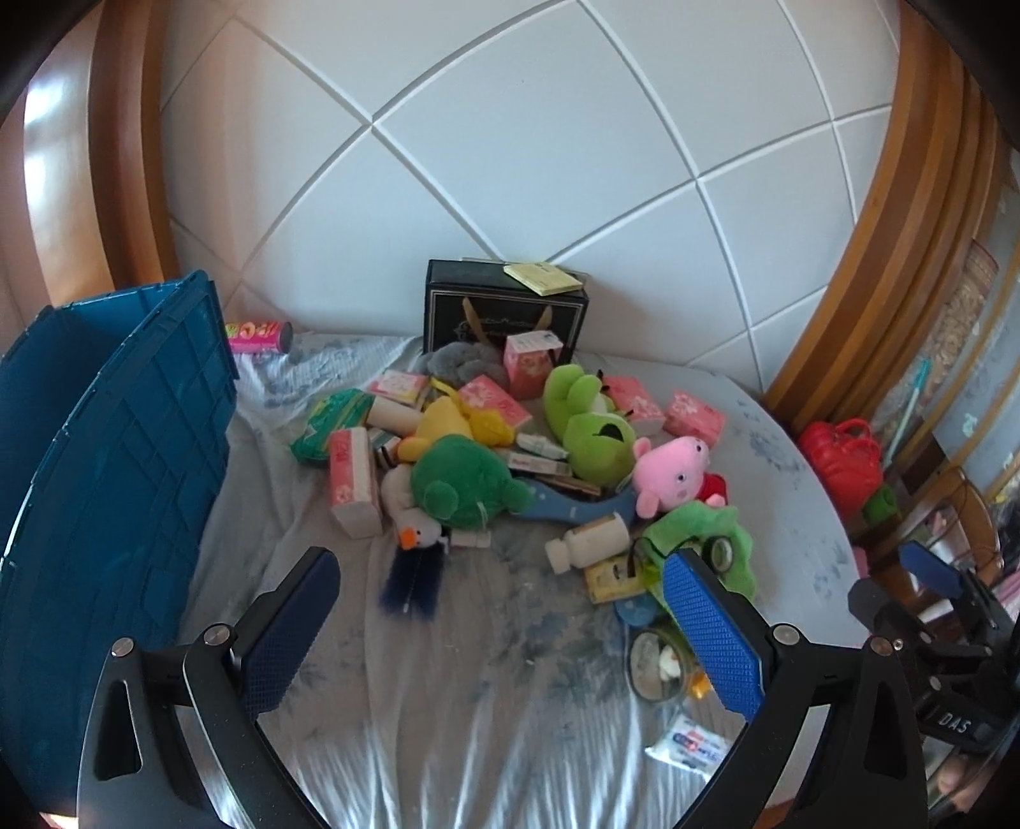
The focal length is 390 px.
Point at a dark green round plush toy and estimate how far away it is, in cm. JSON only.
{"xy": [463, 476], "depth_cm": 43.6}
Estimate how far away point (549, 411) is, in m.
0.621
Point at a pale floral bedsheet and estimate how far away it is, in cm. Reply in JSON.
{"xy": [485, 715], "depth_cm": 35.4}
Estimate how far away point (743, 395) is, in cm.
86.1
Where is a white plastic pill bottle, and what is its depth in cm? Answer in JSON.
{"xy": [590, 542], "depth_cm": 46.2}
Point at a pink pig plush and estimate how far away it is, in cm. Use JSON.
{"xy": [673, 472], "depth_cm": 46.0}
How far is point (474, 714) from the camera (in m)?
0.352
